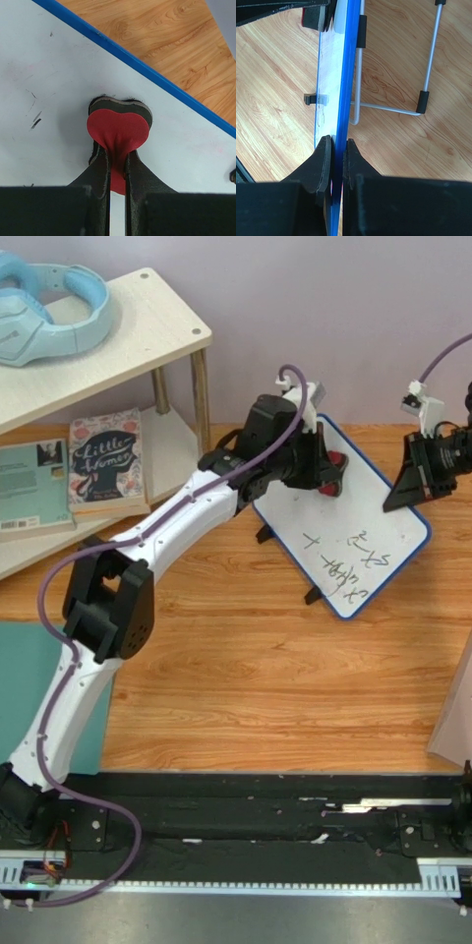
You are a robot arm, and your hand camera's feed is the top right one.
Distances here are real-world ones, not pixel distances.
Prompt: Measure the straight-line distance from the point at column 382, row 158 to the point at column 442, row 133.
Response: 88 mm

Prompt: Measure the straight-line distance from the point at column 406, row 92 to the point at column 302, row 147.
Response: 212 mm

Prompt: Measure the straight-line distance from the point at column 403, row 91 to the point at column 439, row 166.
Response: 103 mm

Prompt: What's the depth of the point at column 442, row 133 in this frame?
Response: 263 mm

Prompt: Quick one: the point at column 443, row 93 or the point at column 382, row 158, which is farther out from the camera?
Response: The point at column 382, row 158

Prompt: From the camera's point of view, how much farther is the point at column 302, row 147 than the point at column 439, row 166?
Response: 110 mm

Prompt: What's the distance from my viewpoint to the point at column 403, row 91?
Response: 274 mm

